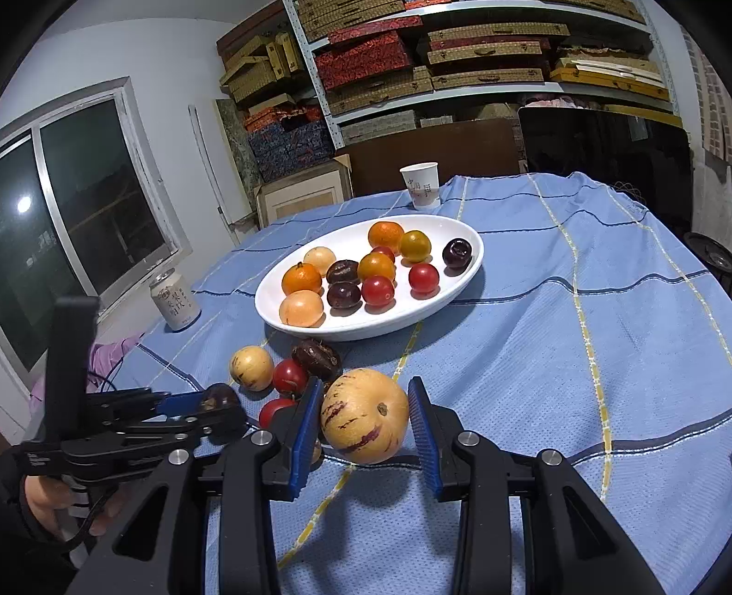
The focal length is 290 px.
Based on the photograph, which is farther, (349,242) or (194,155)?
(194,155)

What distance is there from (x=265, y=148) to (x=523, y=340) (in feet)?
6.003

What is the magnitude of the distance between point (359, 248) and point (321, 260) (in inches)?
2.71

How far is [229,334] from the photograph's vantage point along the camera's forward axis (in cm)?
32.4

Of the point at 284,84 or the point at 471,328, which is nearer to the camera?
the point at 471,328

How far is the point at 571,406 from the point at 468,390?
0.072 meters

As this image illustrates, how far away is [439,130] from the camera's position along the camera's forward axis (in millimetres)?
1126

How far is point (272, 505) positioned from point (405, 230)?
1.171 feet

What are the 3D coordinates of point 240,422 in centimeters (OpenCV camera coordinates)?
(-9.4, 9.3, 18.5)

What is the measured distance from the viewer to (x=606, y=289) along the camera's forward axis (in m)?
0.201

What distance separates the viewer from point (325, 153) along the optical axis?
4.742 ft

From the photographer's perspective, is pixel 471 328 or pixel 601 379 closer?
pixel 601 379

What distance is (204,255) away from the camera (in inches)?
54.18

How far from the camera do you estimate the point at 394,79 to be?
1043 mm

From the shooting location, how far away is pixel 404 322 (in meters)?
0.215

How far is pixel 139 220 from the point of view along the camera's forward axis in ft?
3.574

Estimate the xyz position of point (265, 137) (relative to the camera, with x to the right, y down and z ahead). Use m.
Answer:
(-0.623, -1.006, 1.499)
